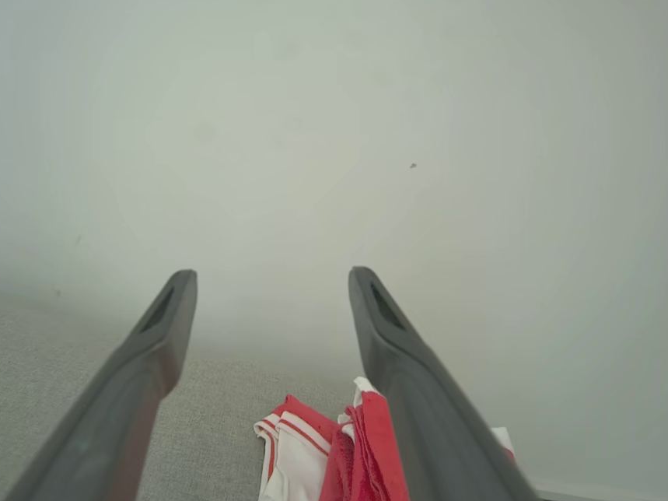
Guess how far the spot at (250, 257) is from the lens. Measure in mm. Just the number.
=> 471
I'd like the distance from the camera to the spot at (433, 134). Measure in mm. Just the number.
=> 429
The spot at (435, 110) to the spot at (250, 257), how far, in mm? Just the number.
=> 267
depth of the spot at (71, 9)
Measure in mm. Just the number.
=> 362
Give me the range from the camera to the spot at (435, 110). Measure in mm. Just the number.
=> 420
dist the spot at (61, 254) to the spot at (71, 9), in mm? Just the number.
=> 283
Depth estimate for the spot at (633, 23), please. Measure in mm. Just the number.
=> 400
